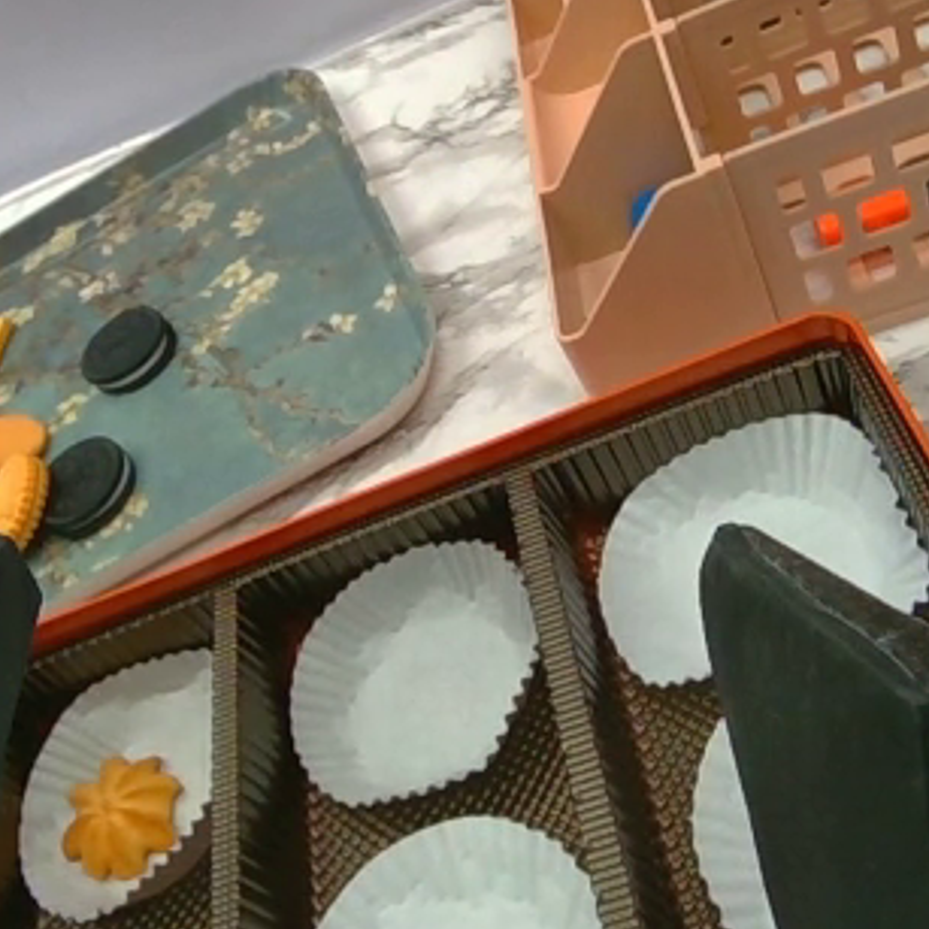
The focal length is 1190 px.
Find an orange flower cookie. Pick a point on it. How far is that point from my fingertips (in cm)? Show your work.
Where the fingertips would meet: pixel (353, 561), depth ≈ 14.9 cm
Orange flower cookie: pixel (125, 812), depth ≈ 38.5 cm
Ahead = object depth − fingertip depth = 38.5 − 14.9 = 23.6 cm
Right of the fingertips ≈ -8.4 cm
Down from the fingertips ≈ 11.3 cm
Distance = √(ahead² + right² + down²) = √(23.6² + (-8.4)² + 11.3²) = 27.5 cm
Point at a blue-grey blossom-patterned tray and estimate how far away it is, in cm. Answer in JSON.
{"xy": [240, 228], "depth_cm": 60.8}
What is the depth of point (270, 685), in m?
0.376
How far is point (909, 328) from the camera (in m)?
0.389
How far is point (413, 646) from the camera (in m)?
0.383
